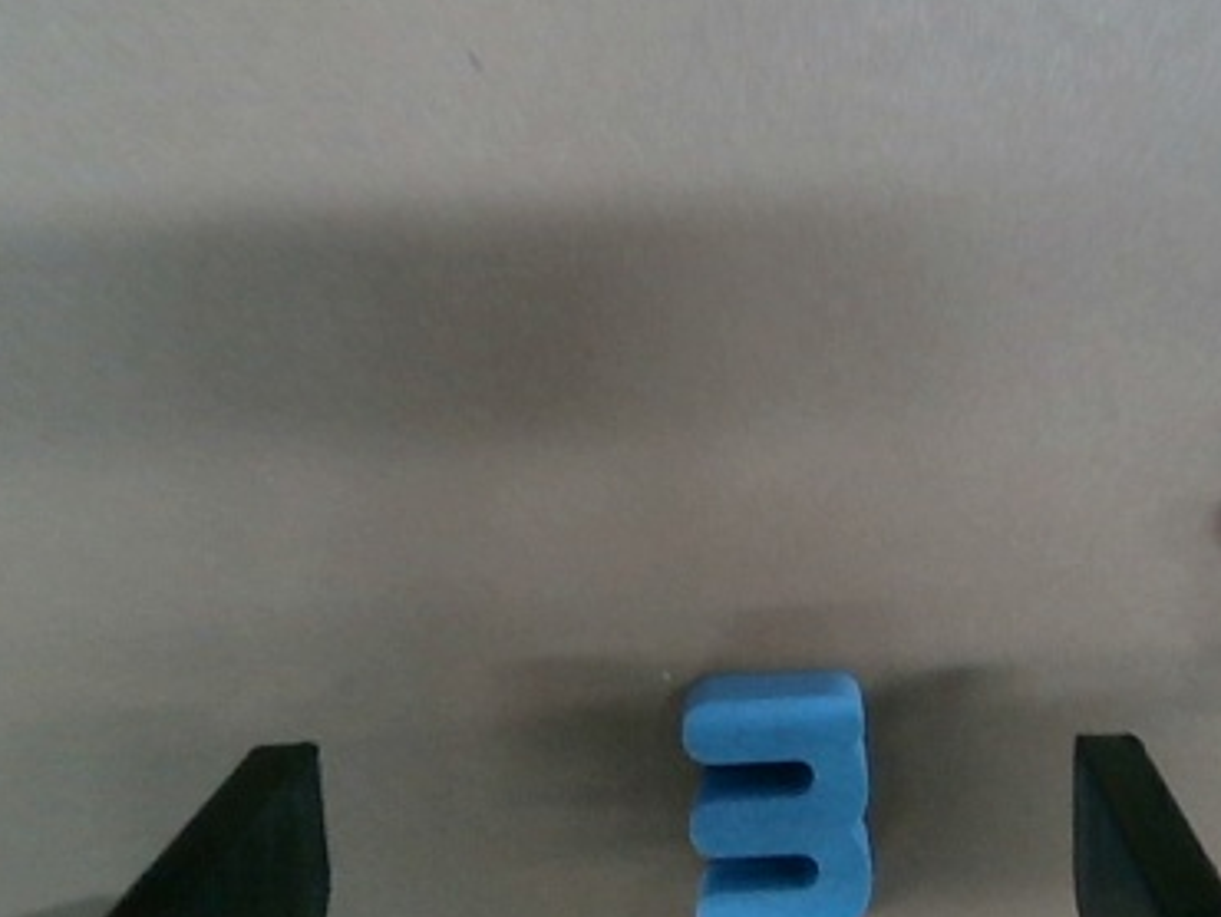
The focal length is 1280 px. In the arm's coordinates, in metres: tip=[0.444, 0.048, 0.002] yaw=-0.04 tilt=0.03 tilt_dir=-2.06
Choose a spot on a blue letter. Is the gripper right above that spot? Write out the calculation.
Blue letter: at (783, 806)
Going straight down, the gripper lands at: (699, 765)
Gap right in the picture ≈ 0.011 m
Gap up in the picture ≈ -0.006 m
Picture right, in the arm's axes = (cos(yaw), sin(yaw)) = (cos(-0.04), sin(-0.04)) = (0.999, -0.040)
Picture up, in the arm's axes = (-sin(yaw), cos(yaw)) = (0.040, 0.999)
Move = gap right * picture right + gap up * picture up = 0.011 * (0.999, -0.040) + (-0.006) * (0.040, 0.999) = (0.011, -0.006) m
New position = tip + move = (0.444, 0.048) + (0.011, -0.006) = (0.455, 0.042) m
Distance to move = sqrt(0.011^2 + (-0.006)^2) = 0.013 m
Lined up (within 0.02 m)? 0.013 < 0.02, so yes
